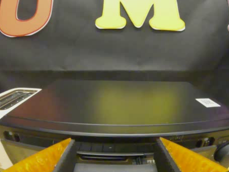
How far does the point at <19, 93> lie from the point of view of this shot (centimetres)? Answer: 38.0
So how far away from us is the point at <151, 36> in this picture (centimetres)? Answer: 57.3
In this picture, how far from the camera is the point at <146, 97> (centimetres)? Answer: 26.6
Estimate depth: the control knob located at <227, 152>. Report lengths in centimetres. Answer: 14.5
which is deeper the point at <171, 52> or the toaster oven located at <122, 117> Answer: point at <171, 52>
